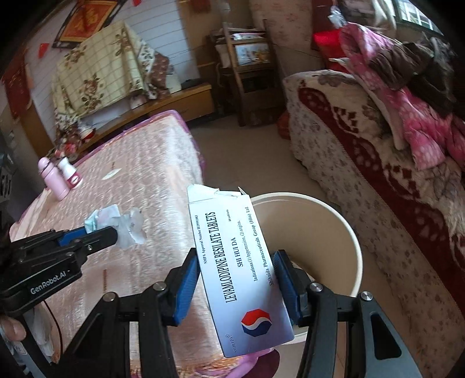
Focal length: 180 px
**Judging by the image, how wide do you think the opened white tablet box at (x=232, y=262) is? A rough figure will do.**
The estimated width of the opened white tablet box at (x=232, y=262) is 0.04m.

